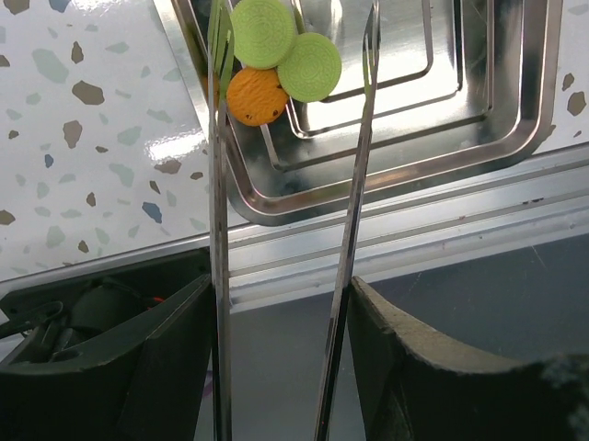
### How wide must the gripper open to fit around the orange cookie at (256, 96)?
4.0 cm

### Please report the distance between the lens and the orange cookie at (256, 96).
25.2 cm

